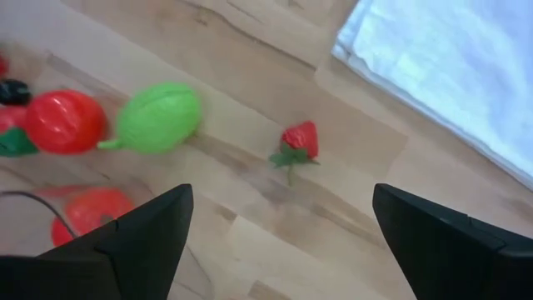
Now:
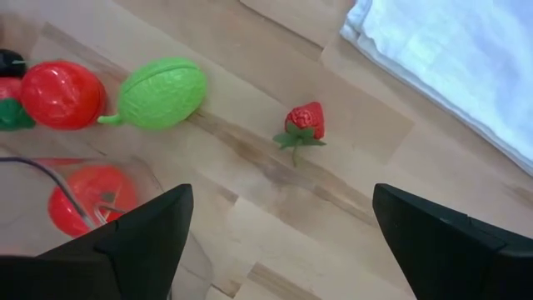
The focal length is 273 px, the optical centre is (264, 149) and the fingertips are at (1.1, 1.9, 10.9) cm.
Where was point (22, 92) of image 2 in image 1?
[26, 121]
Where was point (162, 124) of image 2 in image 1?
[160, 147]
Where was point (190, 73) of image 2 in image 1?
[184, 99]
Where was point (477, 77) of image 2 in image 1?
[469, 94]
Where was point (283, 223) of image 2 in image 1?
[281, 241]
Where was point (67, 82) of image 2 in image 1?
[68, 110]
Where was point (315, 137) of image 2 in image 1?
[308, 157]
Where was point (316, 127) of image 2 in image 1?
[309, 147]
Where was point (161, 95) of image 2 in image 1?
[158, 120]
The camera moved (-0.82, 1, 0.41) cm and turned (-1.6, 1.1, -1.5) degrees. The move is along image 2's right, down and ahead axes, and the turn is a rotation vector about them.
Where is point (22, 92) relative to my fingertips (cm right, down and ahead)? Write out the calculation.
In image 1: (26, 121)
Lens distortion: small
Corrected for the turn = (26, 121) rotated by (1.6, -1.1, 1.5) degrees = (17, 106)
Parallax in y = 106 − 92 = 14 px
Pixels from centre = 106 − 149 = -43 px
Depth = (focal length × move down − pixels from centre × move ahead) ÷ parallax = (273 × 1 − (-43) × 0.41) ÷ 14 = (273 − (-17.63)) ÷ 14 = 290.63 ÷ 14 = 20.8 cm
Right of the camera ≈ -18.8 cm
Down from the camera ≈ -4.4 cm
From the fingertips = (right, down, depth) − fingertips = (-18.8, -4.4, 20.8) − (1.1, 1.9, 10.9) = (-19.9, -6.3, 9.9) cm
Would the fingertips close on that exact spot? no
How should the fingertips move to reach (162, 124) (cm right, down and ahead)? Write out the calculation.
In image 1: (160, 147)
Lens distortion: small
Corrected for the turn = (160, 147) rotated by (1.6, -1.1, 1.5) degrees = (154, 137)
Parallax in y = 137 − 124 = 13 px
Pixels from centre = 137 − 149 = -12 px
Depth = (focal length × move down − pixels from centre × move ahead) ÷ parallax = (273 × 1 − (-12) × 0.41) ÷ 13 = (273 − (-4.92)) ÷ 13 = 277.92 ÷ 13 = 21.4 cm
Right of the camera = (x − centre x) × depth ÷ focal length = (162 − 264) × 21.4 ÷ 273 = -8.0 cm
Down from the camera = (y − centre y) × depth ÷ focal length = (124 − 149) × 21.4 ÷ 273 = -2.0 cm
From the fingertips = (right, down, depth) − fingertips = (-8.0, -2.0, 21.4) − (1.1, 1.9, 10.9) = (-9.1, -3.9, 10.5) cm
Would the fingertips close on that exact spot? no
